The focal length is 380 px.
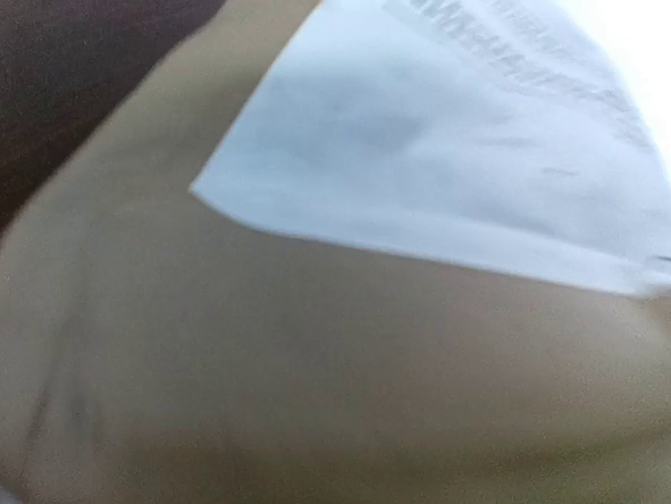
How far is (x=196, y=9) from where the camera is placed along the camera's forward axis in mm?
222

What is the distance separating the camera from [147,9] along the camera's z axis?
19.1cm

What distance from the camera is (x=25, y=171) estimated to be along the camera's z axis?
0.448ft

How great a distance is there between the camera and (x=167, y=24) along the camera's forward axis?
203 millimetres

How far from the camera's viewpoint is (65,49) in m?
0.152

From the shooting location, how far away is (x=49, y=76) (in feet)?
0.478

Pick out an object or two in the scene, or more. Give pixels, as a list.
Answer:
- bag (321, 372)

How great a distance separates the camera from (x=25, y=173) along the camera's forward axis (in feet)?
0.448

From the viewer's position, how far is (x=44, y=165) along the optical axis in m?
0.145
